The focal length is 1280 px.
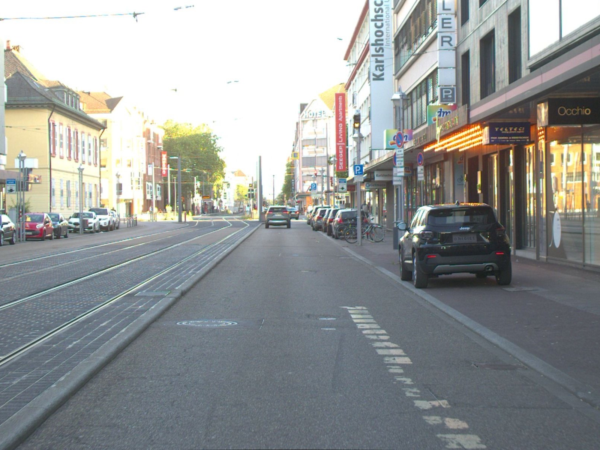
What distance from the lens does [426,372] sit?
11943mm

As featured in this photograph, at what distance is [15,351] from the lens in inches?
505

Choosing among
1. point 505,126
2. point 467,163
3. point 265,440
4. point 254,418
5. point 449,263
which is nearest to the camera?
point 265,440

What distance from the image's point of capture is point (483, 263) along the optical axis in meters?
23.2

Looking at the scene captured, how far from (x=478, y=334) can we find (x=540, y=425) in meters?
6.70

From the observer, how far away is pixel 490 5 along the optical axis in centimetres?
4006

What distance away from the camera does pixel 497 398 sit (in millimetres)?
10347

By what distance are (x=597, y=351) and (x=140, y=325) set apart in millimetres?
5322

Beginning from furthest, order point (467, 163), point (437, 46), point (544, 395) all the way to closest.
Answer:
1. point (437, 46)
2. point (467, 163)
3. point (544, 395)

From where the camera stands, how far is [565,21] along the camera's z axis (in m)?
31.0

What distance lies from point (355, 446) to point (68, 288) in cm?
1529

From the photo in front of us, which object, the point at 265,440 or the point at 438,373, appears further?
the point at 438,373

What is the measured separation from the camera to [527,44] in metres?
35.1

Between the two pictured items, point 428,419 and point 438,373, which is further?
point 438,373

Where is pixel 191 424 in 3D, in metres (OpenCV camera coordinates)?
(-0.76, 1.38, 8.97)

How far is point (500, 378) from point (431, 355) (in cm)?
184

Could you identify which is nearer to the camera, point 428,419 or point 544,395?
point 428,419

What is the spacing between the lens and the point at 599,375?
11667 millimetres

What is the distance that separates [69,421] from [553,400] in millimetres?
3876

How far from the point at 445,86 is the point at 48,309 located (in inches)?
1475

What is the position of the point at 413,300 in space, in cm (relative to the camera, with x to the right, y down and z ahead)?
(188, 124, 2132)

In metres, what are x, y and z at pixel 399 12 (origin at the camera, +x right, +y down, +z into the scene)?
(5.48, -11.70, 71.08)

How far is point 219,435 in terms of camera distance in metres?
8.53
